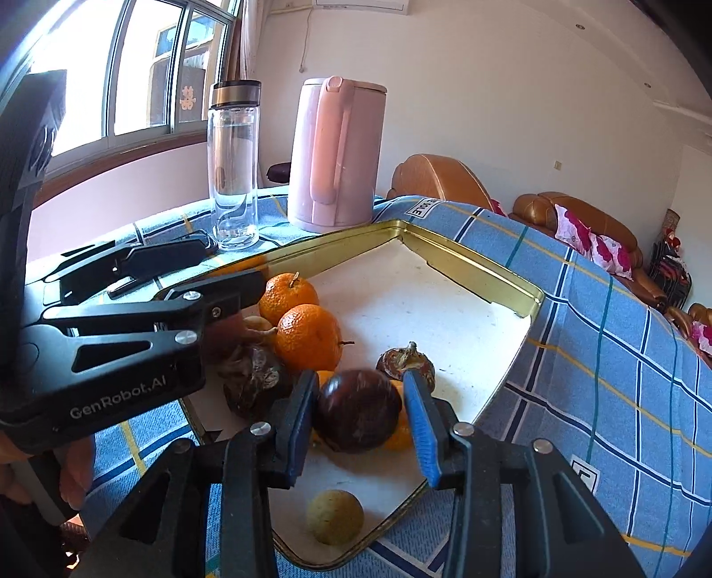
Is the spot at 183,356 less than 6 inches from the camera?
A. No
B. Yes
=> B.
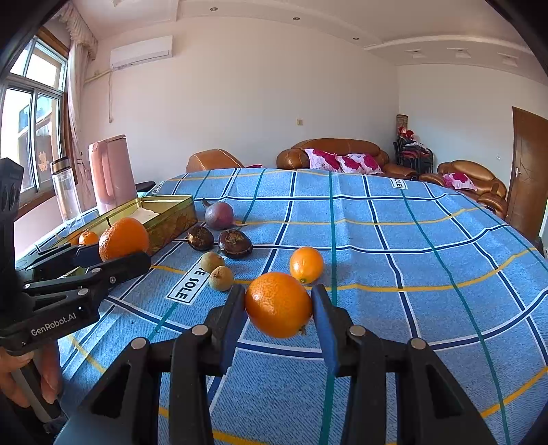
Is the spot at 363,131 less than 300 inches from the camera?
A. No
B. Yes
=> B.
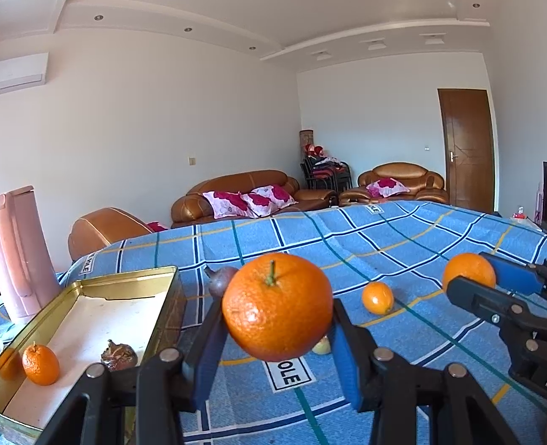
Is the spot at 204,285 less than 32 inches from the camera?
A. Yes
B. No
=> A.
